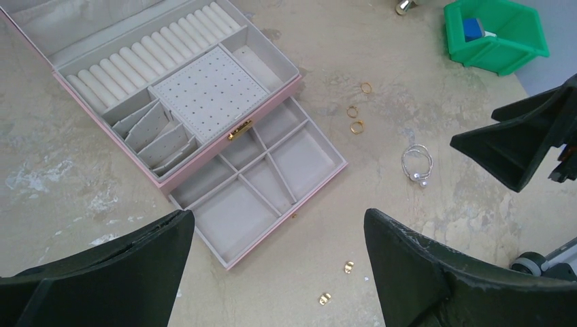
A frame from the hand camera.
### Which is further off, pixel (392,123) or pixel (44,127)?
pixel (392,123)

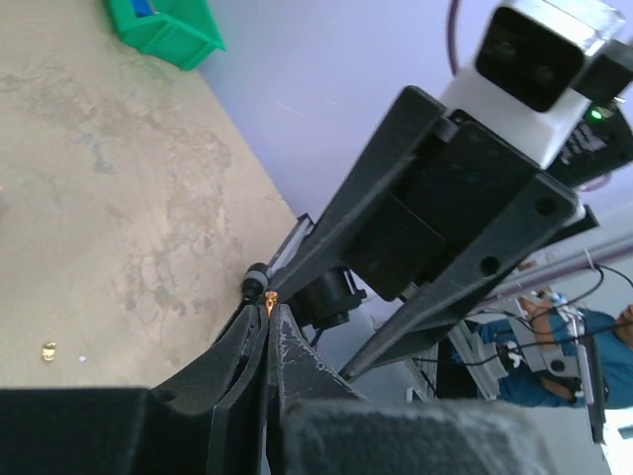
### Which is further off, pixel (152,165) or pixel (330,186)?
pixel (330,186)

